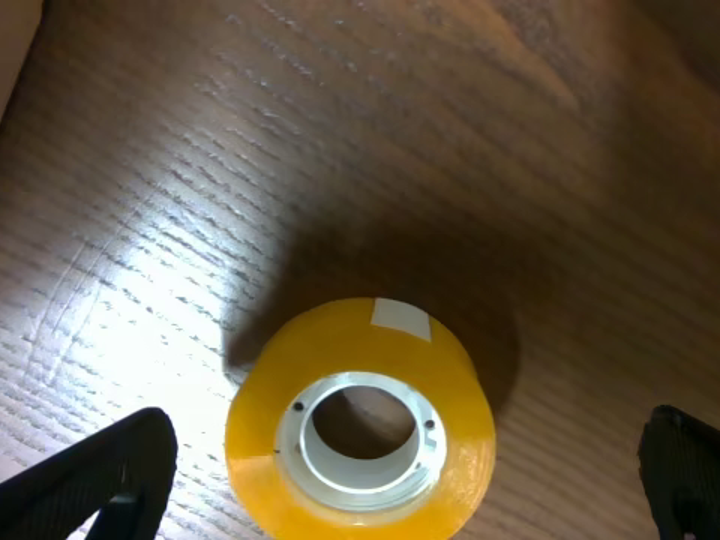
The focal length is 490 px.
* **measured depth of the point at (314, 119):** 10.3cm
* **estimated 3D distance, the point at (30, 261) to the point at (44, 368):** 2.6cm
* **depth at the point at (420, 309):** 11.2cm
* **true distance the point at (131, 359) to the point at (314, 119):** 7.0cm
* **depth to the point at (30, 261):** 11.4cm
* **depth of the point at (572, 251):** 10.7cm
